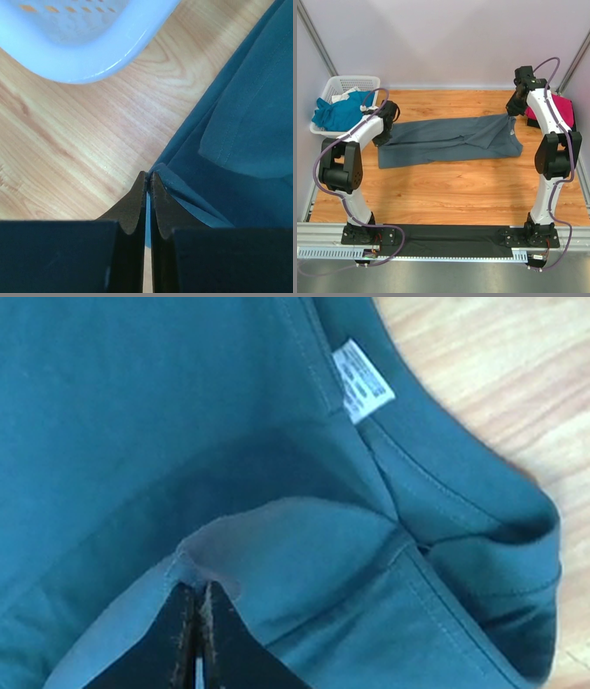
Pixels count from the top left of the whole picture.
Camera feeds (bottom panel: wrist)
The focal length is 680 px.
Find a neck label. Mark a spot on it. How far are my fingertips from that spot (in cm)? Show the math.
Where the fingertips would meet: pixel (200, 599), depth ~ 14.9 cm
Neck label: pixel (360, 381), depth ~ 24.4 cm
Forward = object depth - fingertip depth = 24.4 - 14.9 = 9.5 cm
Right of the fingertips ~ 5.7 cm
Down from the fingertips ~ -6.6 cm
Straight-line distance = sqrt(forward**2 + right**2 + down**2) = sqrt(9.5**2 + 5.7**2 + (-6.6)**2) = 12.9 cm
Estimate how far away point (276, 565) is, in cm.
24.0
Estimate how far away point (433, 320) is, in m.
0.24
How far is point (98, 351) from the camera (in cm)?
25.9
